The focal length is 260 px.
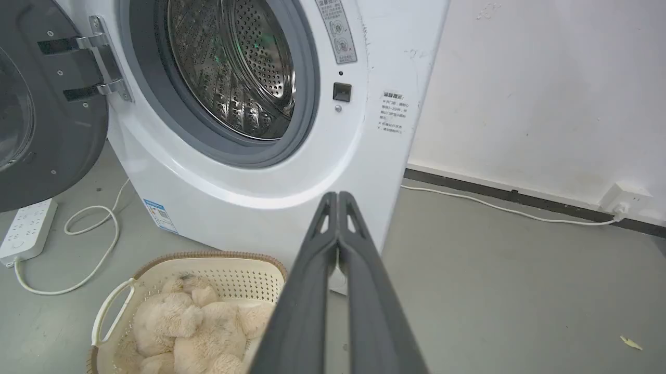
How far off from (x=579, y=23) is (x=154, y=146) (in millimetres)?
978

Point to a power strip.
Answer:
[26,230]

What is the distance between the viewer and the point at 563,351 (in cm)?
51.8

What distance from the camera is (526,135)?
73.6 centimetres

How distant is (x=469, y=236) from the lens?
0.764 metres

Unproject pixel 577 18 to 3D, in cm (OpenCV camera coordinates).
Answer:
(56.9, -38.0, 54.7)

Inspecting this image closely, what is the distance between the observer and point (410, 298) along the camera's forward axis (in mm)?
612

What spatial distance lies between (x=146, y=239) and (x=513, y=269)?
102.1cm

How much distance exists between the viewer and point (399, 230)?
779mm

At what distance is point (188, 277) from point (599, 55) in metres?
1.065

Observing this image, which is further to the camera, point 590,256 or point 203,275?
point 590,256

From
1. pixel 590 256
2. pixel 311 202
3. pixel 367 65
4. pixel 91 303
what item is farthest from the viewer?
pixel 590 256

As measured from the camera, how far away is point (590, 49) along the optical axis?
1.871ft

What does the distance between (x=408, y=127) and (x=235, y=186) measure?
0.350m

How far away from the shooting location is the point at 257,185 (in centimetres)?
48.0

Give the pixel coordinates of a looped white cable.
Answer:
(116,232)

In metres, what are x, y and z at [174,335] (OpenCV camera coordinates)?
(-0.256, 0.251, 0.412)

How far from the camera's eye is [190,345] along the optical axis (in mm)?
413

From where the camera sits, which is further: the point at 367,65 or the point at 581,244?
the point at 581,244
